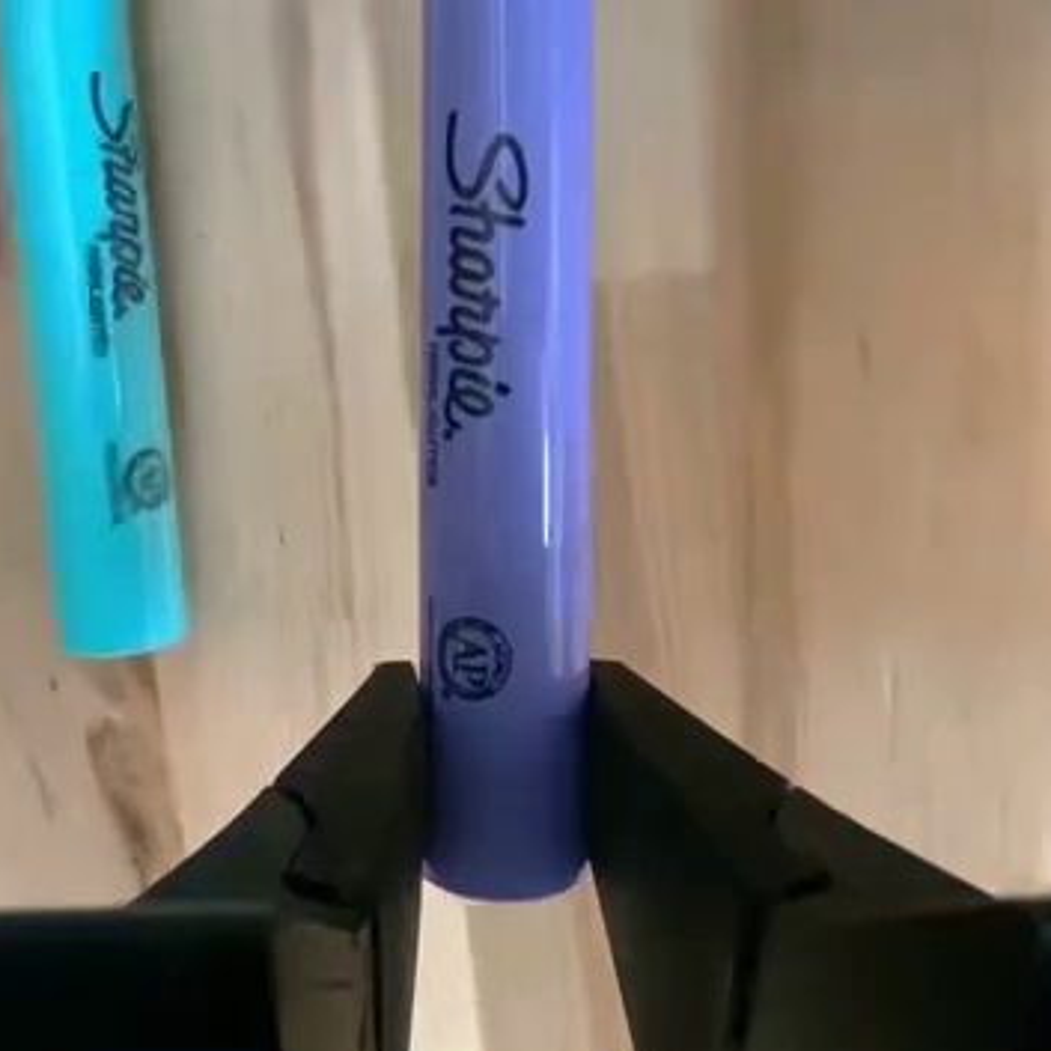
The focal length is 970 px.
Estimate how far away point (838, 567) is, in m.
0.142
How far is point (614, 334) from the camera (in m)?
0.138
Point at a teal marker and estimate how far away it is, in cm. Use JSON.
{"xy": [108, 328], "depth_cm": 12.8}
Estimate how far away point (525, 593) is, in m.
0.090
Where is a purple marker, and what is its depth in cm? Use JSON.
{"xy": [507, 355], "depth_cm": 8.9}
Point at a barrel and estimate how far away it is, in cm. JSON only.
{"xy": [507, 781], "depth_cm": 9.1}
